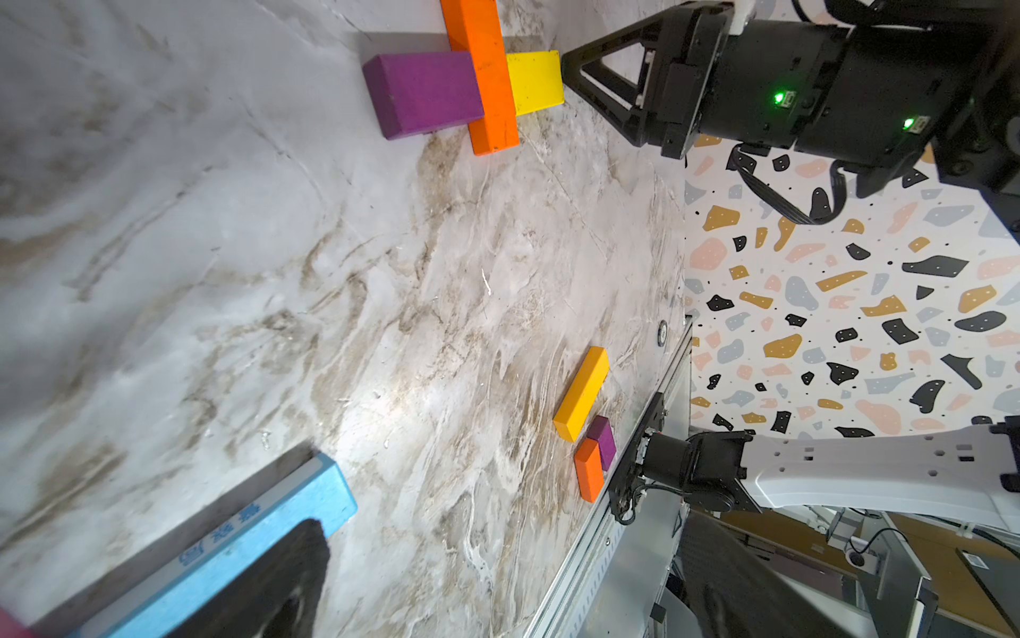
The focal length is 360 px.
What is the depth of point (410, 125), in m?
0.163
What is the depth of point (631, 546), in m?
0.575
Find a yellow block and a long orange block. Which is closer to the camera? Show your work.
Yellow block: pixel (571, 415), depth ≈ 32.2 cm
Long orange block: pixel (586, 457), depth ≈ 36.7 cm
Comparison: 32.2 < 36.7
Closer: yellow block
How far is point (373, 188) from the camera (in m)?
0.168
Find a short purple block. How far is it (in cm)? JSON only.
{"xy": [423, 87], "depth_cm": 16.6}
